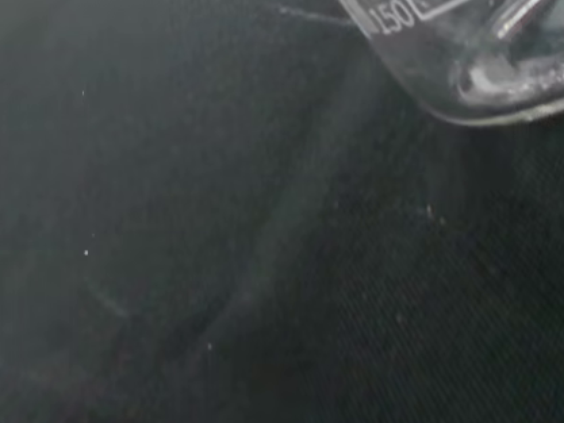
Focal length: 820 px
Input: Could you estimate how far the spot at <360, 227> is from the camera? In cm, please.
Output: 14.0
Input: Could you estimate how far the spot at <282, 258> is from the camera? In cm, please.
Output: 15.0
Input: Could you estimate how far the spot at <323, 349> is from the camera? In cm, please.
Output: 12.9
